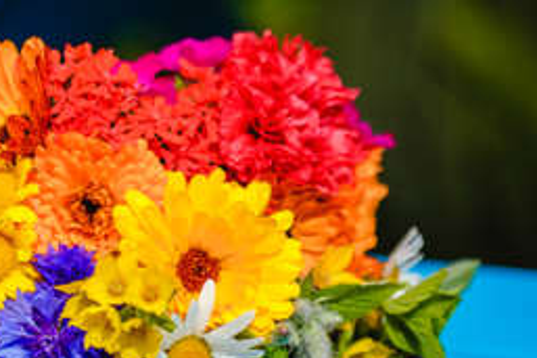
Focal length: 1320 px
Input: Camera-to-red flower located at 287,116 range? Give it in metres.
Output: About 0.413 metres from the camera.
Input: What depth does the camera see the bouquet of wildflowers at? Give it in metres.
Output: Looks like 0.383 metres.
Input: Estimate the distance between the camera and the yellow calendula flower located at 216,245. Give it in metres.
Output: Close to 0.401 metres.
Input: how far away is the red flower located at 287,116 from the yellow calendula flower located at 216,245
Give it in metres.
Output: Somewhere around 0.049 metres.
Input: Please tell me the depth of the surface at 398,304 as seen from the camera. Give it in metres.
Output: 0.441 metres, roughly.
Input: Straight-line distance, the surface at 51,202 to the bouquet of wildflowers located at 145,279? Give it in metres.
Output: About 0.045 metres apart.
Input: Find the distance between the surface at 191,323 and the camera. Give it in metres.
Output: Looks like 0.393 metres.
